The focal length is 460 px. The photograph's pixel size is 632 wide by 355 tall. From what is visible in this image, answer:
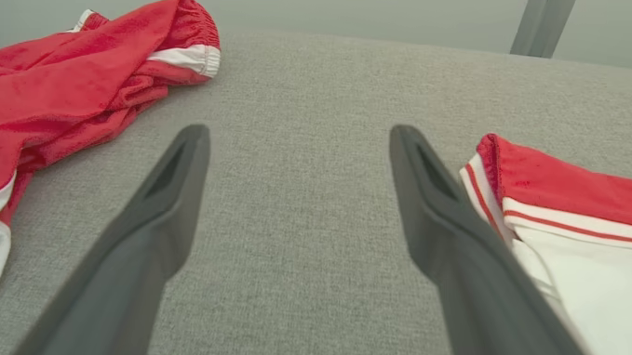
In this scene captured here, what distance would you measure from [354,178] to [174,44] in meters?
0.169

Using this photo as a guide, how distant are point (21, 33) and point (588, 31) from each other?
3.291 feet

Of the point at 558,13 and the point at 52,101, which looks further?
the point at 558,13

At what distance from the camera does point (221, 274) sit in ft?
0.748

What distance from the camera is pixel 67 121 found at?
25.9 cm

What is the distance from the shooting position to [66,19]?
0.762 m

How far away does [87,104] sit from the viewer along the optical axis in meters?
0.276

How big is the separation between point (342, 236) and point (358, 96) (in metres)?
0.146

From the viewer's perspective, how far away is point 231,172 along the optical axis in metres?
0.279

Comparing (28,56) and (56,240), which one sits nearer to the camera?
(56,240)

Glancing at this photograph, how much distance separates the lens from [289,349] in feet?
0.680

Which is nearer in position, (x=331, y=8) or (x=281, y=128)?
(x=281, y=128)

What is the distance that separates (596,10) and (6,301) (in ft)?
2.794

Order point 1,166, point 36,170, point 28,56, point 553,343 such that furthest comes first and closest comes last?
point 28,56
point 36,170
point 1,166
point 553,343

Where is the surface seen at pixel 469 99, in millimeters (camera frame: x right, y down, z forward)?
(123, -63, 372)

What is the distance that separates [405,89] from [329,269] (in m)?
0.193

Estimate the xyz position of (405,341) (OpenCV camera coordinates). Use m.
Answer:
(0.039, 0.072, 0.215)

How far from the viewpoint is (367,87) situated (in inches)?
14.61

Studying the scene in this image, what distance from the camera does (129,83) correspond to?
0.974ft

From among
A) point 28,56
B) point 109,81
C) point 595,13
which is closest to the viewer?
point 109,81

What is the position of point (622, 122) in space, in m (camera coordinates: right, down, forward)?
(0.239, -0.044, 0.367)

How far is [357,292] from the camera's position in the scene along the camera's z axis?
9.01 inches

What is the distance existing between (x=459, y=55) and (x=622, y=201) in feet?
0.763
